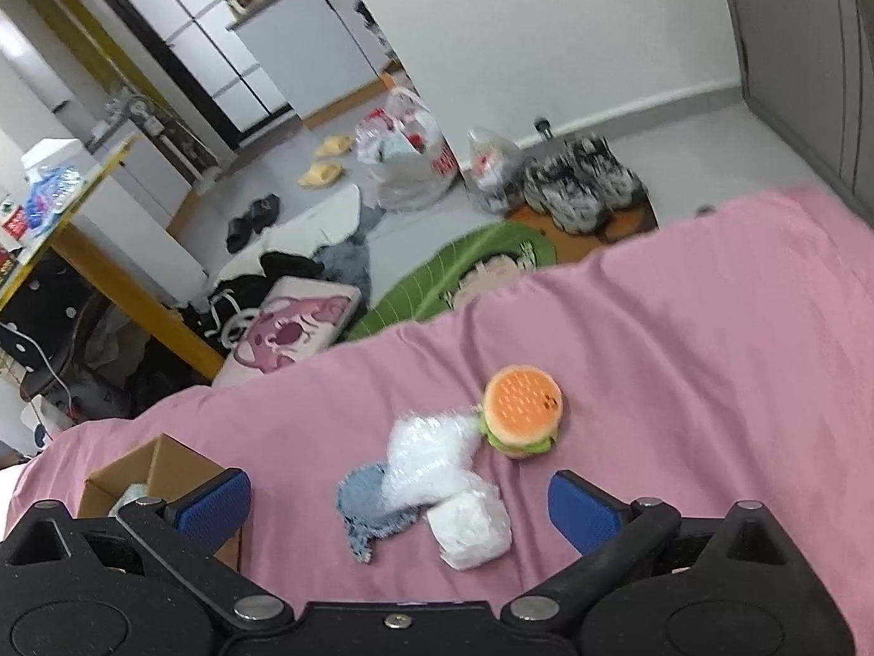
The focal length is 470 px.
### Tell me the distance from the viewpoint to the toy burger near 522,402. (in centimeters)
27.6

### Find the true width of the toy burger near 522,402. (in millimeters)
50

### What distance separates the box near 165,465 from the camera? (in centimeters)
32.7

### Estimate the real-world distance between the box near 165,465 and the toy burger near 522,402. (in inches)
10.5

